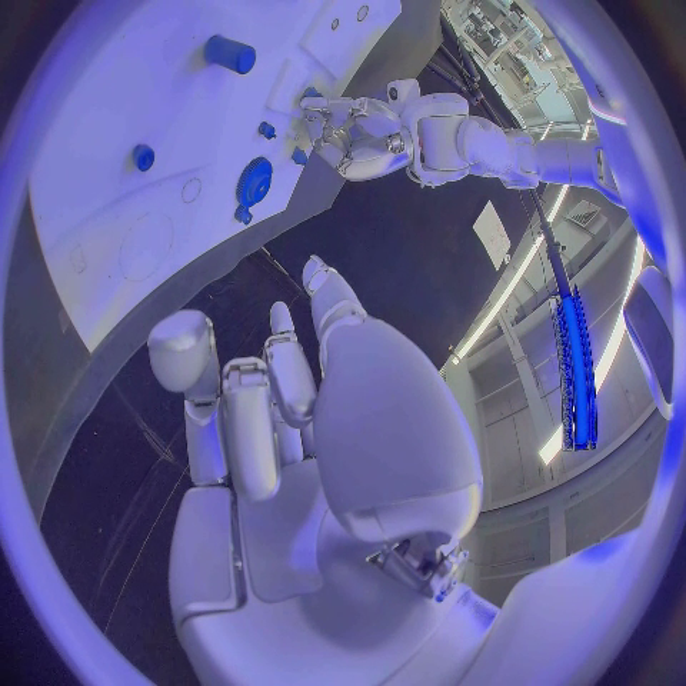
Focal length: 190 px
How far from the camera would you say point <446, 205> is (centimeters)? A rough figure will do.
89
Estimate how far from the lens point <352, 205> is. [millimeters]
952
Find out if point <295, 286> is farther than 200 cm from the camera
No.
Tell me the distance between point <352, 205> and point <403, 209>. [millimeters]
286
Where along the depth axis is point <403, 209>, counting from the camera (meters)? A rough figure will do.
0.93
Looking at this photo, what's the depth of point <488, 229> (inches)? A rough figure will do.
35
